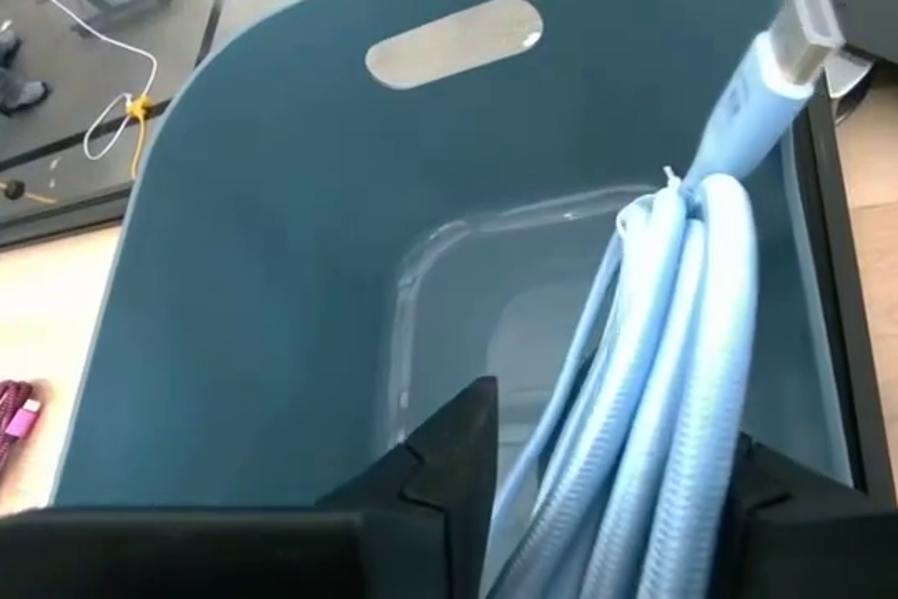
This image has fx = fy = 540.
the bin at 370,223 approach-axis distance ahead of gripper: 12.7 cm
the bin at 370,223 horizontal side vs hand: left
